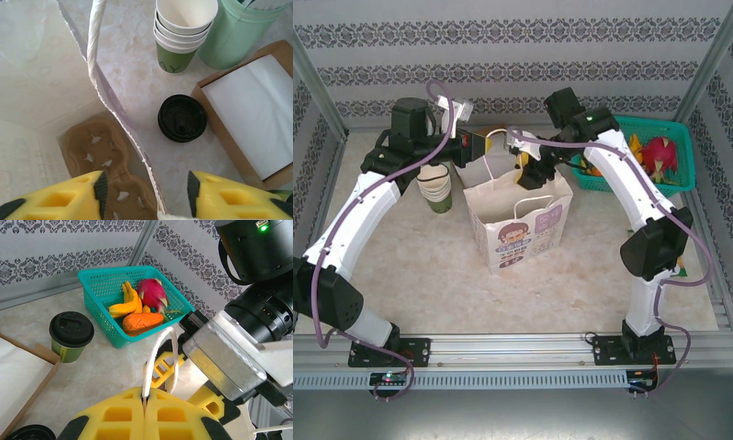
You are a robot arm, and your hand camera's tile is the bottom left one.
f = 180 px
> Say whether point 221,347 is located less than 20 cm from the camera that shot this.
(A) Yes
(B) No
(A)
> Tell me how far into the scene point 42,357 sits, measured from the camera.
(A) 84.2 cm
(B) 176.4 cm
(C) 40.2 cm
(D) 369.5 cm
(C)
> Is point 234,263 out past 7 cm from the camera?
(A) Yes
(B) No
(A)
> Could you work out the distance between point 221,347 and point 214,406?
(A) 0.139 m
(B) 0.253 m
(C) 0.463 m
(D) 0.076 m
(D)
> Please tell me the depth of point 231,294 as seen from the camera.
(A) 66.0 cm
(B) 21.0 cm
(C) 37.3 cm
(A)
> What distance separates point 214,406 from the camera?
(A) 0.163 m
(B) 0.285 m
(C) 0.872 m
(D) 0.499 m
(A)
